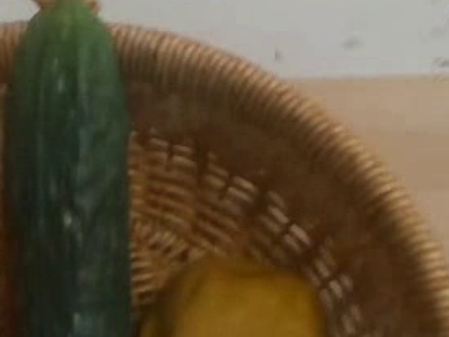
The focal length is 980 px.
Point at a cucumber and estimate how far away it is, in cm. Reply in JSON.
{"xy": [67, 118], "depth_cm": 27.3}
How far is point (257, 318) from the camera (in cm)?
28.6
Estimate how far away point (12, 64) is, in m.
0.286
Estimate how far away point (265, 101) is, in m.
0.290
